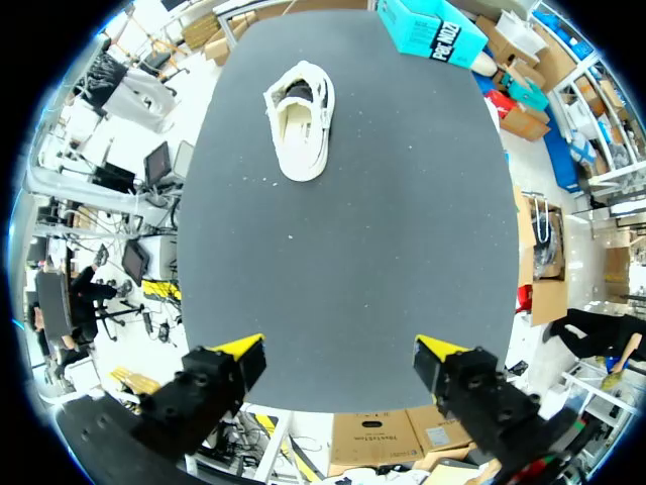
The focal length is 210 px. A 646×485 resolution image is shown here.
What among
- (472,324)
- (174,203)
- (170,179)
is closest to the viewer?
(472,324)

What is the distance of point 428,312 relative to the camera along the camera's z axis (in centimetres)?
32.3

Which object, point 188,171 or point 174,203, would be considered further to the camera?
point 174,203

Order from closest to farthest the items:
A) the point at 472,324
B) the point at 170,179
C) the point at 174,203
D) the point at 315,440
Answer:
the point at 472,324
the point at 170,179
the point at 174,203
the point at 315,440

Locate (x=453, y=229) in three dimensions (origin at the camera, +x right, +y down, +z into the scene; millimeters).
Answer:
(201, -49, 323)

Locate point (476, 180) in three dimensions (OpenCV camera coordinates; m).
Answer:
(0.270, -0.150, 0.322)

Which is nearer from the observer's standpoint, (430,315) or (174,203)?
(430,315)

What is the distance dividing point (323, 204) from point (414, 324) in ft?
0.808

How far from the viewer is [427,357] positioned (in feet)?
0.287

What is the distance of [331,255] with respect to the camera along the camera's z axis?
327mm

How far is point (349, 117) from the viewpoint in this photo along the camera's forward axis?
1.080ft

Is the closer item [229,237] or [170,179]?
[229,237]

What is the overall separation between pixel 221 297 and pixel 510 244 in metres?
0.562

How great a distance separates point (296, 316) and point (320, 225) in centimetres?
15.0

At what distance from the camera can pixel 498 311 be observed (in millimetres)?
319

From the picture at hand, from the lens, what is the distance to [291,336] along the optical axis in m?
0.328

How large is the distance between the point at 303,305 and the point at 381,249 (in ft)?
0.496

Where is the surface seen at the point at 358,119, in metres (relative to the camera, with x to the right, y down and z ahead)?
(0.041, -0.256, 0.329)

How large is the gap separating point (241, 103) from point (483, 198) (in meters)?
0.539

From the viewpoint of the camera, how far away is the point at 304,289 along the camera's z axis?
0.328m

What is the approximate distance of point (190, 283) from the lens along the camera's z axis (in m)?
0.334

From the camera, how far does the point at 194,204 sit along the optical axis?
0.336 metres

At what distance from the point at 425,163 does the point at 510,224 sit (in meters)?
0.220
